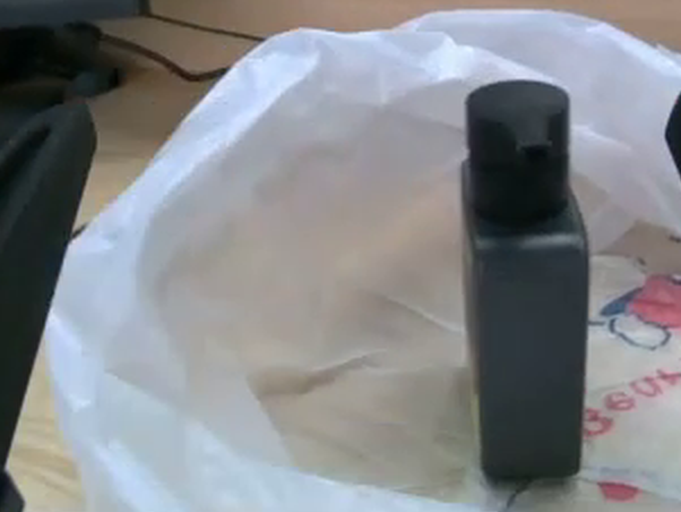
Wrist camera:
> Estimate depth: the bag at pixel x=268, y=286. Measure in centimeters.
Roughly 31.1 centimeters from the viewpoint.
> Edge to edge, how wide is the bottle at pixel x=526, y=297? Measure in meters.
My estimate is 0.037 meters.
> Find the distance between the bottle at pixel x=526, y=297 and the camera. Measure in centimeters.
Approximately 22.9 centimeters.
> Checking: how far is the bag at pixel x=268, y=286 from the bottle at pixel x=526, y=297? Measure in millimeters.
It's about 120 millimeters.
